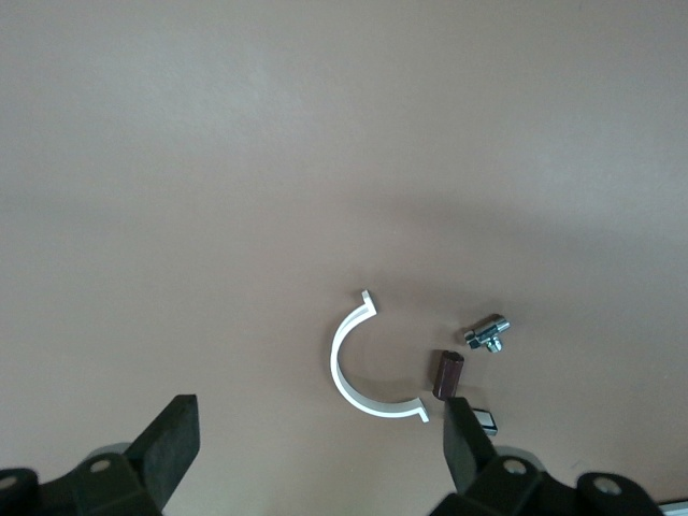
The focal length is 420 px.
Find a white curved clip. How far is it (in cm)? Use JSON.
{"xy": [404, 409], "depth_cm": 57.0}
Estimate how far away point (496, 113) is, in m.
0.485
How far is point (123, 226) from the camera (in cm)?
52.4
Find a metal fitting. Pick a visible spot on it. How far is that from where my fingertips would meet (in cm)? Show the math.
Where the fingertips would meet: at (321, 420), depth ≈ 16.4 cm
Metal fitting: at (486, 333), depth ≈ 53.8 cm
Ahead = object depth - fingertip depth = 53.8 - 16.4 = 37.4 cm
Right of the fingertips ≈ 19.0 cm
Down from the fingertips ≈ 3.0 cm
Distance = √(ahead² + right² + down²) = √(37.4² + 19.0² + 3.0²) = 42.1 cm
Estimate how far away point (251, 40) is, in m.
0.468
